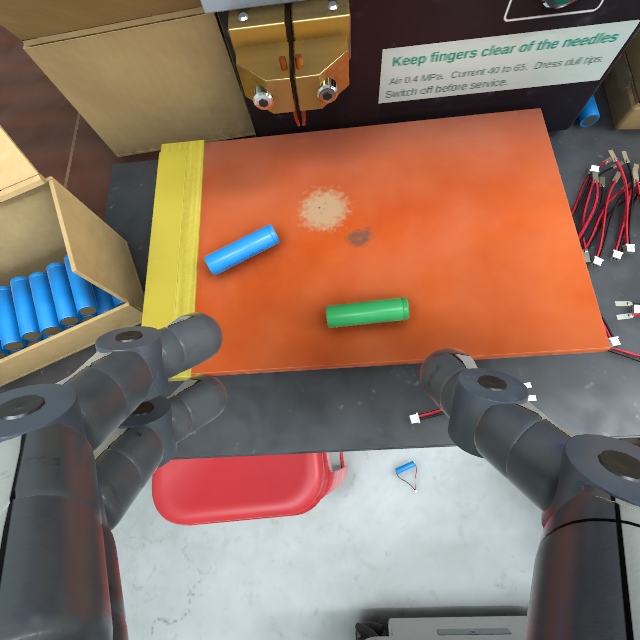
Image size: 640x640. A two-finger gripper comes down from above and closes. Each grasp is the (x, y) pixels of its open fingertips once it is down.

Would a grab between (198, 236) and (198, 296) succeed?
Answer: No

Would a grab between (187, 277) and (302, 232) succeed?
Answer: Yes

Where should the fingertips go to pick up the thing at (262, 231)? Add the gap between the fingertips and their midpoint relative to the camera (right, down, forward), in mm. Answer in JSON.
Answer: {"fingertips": [[234, 233], [255, 273]], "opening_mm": 35, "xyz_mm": [-51, -46, 253]}

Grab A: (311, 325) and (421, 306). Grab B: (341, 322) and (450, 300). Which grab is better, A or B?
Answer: A

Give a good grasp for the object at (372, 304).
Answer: [[363, 288], [369, 343]]

